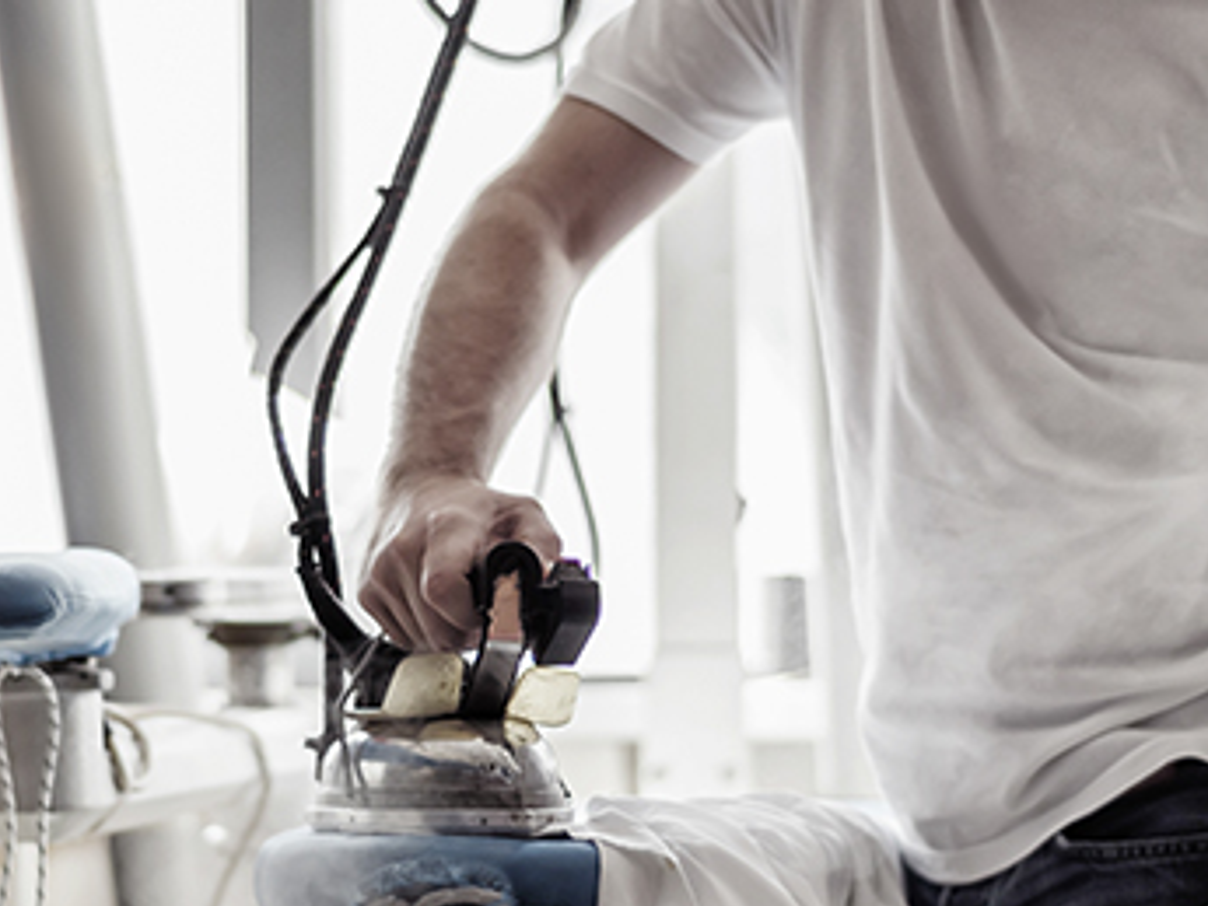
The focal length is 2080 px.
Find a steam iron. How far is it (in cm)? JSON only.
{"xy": [463, 715], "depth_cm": 125.0}
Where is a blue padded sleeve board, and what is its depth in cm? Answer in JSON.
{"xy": [12, 603], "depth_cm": 148.5}
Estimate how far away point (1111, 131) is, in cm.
145.2
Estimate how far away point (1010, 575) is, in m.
1.468
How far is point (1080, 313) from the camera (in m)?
1.464
